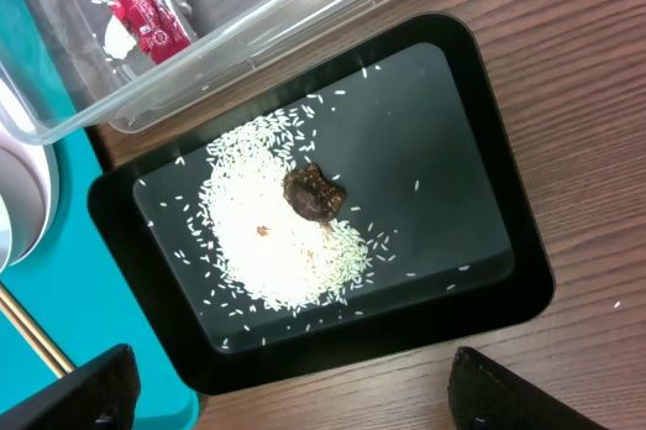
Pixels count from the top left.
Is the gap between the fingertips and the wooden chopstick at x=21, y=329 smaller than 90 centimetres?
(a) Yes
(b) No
a
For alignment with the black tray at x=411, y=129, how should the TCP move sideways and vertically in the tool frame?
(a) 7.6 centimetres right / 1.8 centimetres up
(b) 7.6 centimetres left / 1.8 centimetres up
a
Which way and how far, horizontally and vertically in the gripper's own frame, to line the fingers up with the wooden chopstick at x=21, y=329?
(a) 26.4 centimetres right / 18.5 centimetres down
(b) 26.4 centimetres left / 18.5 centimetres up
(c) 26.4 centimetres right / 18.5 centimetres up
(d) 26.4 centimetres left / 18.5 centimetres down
d
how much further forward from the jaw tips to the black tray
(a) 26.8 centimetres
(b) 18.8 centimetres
b
